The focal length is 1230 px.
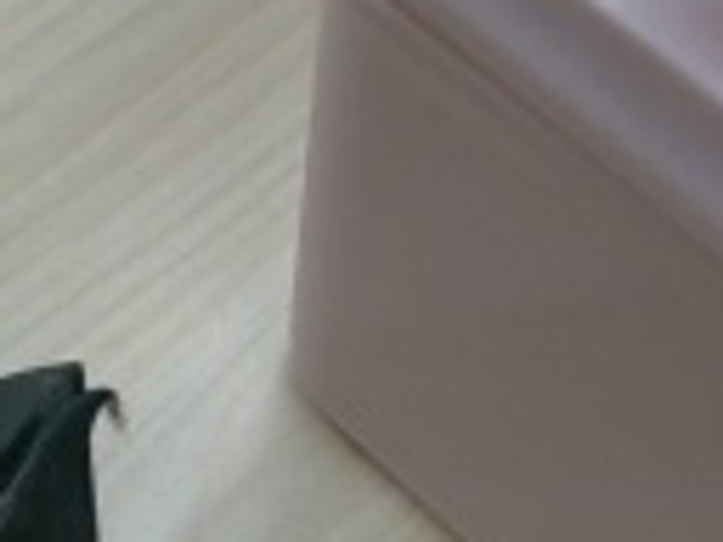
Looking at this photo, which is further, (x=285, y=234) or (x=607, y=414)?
(x=285, y=234)

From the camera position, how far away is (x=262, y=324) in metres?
0.27

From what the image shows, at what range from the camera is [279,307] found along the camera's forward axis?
27.2 cm

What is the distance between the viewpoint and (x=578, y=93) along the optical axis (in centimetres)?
13.3

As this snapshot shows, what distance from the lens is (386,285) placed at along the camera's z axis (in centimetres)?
19.4

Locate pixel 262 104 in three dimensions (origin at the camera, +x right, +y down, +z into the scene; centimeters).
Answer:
(-2.4, -4.0, 30.1)

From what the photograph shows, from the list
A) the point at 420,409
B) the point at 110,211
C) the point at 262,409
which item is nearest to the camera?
the point at 420,409

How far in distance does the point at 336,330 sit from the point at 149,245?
0.07 metres

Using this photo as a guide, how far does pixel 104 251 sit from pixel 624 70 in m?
0.17

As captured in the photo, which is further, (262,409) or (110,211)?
(110,211)

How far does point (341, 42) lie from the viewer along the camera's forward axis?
160 millimetres

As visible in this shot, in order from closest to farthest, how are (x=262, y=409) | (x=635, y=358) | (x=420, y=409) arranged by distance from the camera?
(x=635, y=358) < (x=420, y=409) < (x=262, y=409)

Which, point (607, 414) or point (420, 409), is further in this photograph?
point (420, 409)

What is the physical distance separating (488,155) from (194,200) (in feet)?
0.47

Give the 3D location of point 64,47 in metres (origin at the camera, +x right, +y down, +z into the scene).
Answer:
(-0.072, -0.054, 0.302)

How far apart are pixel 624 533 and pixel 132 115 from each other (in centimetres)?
16.1

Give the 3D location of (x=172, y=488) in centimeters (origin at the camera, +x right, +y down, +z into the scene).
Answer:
(-3.8, 4.4, 24.7)

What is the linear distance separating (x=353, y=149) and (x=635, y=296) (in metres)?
0.05

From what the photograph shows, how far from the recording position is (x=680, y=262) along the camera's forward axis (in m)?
0.14

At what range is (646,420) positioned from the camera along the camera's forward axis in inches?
6.54

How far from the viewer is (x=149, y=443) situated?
251 mm

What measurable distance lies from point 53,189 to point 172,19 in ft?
0.19

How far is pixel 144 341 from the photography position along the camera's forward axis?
10.37 inches
